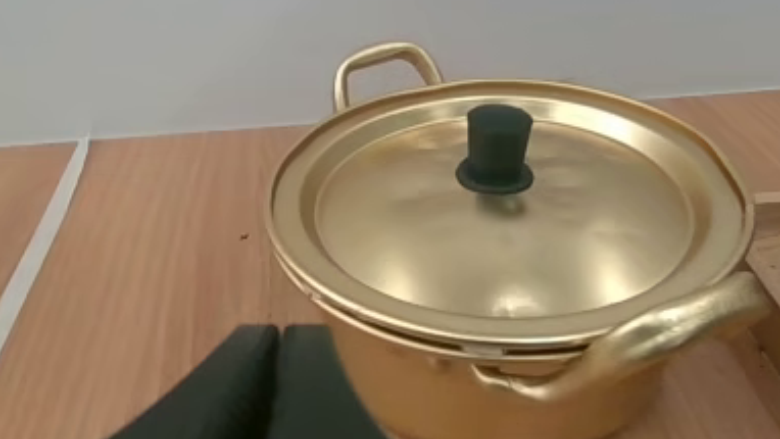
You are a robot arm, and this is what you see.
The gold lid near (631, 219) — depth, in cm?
27 cm
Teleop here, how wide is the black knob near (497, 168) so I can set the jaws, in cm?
2 cm
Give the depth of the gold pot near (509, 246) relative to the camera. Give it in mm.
253 mm
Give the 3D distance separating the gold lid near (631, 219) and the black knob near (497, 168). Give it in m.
0.05 m
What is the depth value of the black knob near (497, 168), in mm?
274 mm
